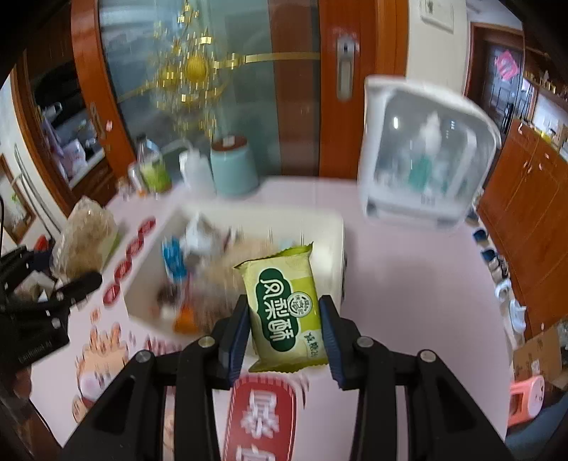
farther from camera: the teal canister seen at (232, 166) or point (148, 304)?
the teal canister seen at (232, 166)
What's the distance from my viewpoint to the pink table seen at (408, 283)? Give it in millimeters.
around 350 mm
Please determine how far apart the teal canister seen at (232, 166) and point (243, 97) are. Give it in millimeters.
around 189 mm
